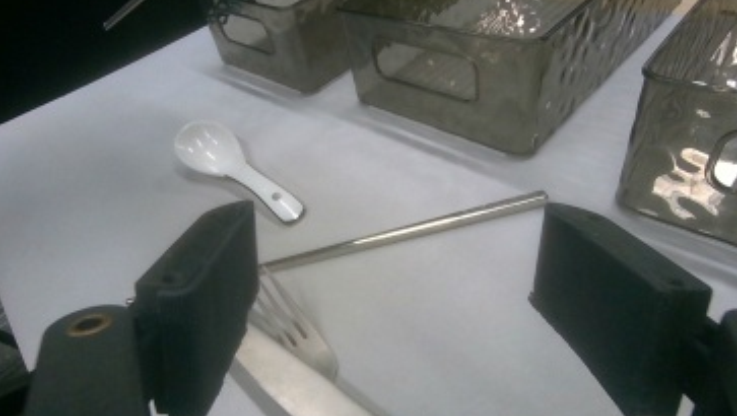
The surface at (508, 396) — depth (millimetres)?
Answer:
approx. 177 mm
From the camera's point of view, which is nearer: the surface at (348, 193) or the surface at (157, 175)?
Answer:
the surface at (348, 193)
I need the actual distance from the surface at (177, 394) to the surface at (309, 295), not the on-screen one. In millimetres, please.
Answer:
approx. 161 mm
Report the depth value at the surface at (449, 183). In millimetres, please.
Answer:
approx. 269 mm
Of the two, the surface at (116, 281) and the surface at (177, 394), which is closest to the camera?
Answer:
the surface at (177, 394)
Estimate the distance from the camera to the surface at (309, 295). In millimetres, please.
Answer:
approx. 229 mm
